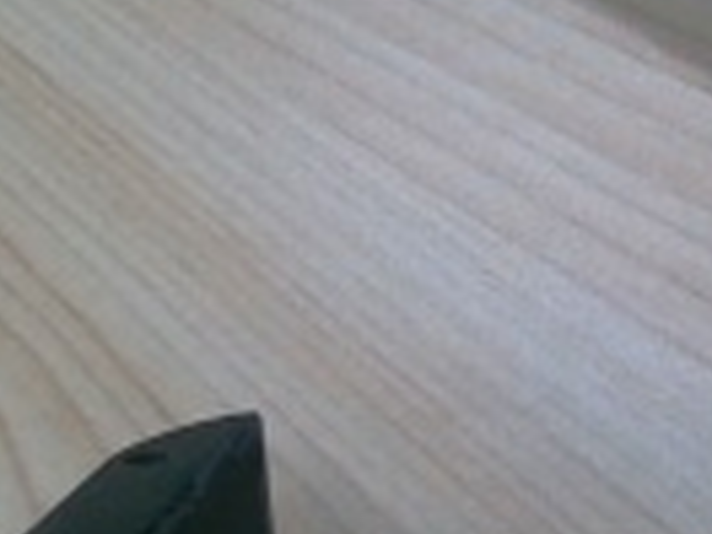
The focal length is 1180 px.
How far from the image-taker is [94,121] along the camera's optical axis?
0.147m

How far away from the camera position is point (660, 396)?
0.364ft

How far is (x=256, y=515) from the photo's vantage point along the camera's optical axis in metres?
0.085

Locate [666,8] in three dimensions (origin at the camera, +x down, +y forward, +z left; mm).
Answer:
(-32, 141, -38)

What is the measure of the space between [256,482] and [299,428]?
3.2 centimetres

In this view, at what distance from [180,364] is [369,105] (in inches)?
1.49

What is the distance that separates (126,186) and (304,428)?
0.127ft

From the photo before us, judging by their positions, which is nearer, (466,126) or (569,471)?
(569,471)

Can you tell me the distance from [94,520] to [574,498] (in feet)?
0.157

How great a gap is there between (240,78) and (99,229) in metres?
0.025

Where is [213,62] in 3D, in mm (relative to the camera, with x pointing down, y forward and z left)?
(-24, 149, 16)

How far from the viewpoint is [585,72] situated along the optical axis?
5.41 inches

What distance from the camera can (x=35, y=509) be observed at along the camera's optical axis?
118 millimetres

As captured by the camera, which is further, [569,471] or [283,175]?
[283,175]

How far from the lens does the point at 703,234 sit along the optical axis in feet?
0.398

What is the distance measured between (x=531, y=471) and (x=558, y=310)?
1.8 centimetres

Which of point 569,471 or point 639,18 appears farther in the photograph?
point 639,18

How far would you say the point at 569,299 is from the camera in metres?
0.120

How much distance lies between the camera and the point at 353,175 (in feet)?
0.442

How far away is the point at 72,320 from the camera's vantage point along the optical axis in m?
0.130

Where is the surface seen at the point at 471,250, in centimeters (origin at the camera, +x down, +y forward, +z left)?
(-0.2, 12.6, -1.3)
